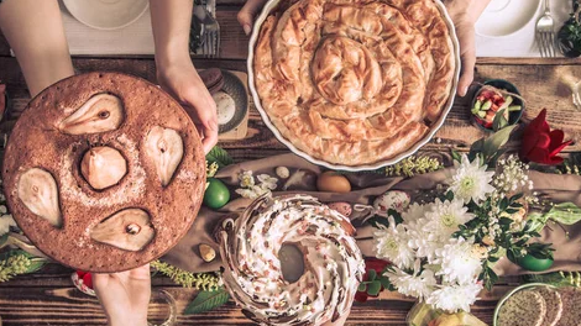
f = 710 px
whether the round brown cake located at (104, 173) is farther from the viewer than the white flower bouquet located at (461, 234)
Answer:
no
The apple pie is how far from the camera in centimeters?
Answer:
92 centimetres
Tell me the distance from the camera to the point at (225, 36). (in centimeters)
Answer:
113 centimetres
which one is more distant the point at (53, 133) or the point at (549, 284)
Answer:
the point at (549, 284)
